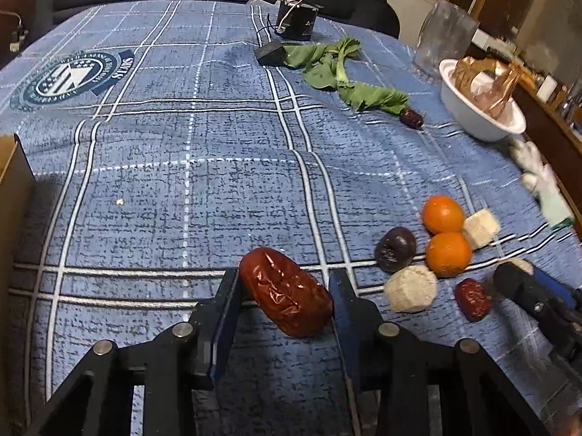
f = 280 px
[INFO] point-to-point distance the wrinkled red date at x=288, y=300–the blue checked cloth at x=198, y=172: 10 cm.
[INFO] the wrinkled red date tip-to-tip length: 5 cm.
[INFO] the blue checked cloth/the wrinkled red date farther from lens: The blue checked cloth.
